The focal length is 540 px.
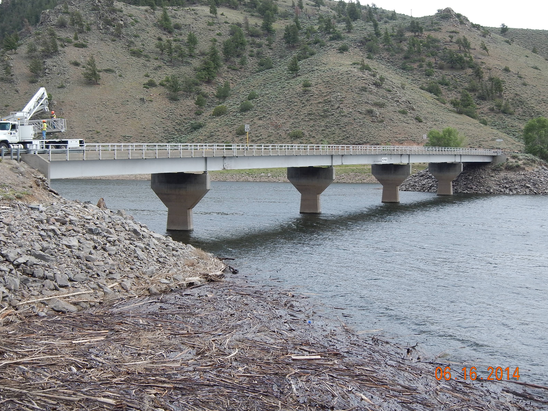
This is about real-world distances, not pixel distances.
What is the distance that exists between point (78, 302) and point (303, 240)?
2213 centimetres

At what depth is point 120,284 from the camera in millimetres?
21056

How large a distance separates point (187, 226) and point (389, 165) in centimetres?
3663

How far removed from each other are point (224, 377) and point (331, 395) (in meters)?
2.72

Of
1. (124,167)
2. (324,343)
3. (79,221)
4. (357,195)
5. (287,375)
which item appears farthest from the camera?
(357,195)

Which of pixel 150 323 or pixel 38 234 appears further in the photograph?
pixel 38 234

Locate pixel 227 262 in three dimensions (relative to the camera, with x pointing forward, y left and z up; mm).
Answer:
(30071, 2572, -3198)

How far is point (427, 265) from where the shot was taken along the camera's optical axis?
1206 inches

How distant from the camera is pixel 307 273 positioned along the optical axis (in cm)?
2793

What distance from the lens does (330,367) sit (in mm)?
14732

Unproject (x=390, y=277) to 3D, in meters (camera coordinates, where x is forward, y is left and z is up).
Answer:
(27.26, -5.92, -3.65)

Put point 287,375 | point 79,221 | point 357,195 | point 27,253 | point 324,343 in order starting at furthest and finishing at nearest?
point 357,195
point 79,221
point 27,253
point 324,343
point 287,375

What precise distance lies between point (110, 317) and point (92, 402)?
6.17 meters

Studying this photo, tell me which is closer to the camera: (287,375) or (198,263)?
(287,375)

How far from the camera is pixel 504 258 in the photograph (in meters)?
32.7

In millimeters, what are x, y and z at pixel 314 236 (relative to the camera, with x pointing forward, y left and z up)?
(40807, -3034, -2382)

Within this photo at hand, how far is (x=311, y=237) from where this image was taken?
40307 mm

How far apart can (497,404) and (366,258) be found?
19.4 metres

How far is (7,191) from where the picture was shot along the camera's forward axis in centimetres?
2453

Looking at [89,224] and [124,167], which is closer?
[89,224]

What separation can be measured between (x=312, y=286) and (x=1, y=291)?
1300 centimetres

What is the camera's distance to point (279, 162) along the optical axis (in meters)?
49.0

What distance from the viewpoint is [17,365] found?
13413 mm
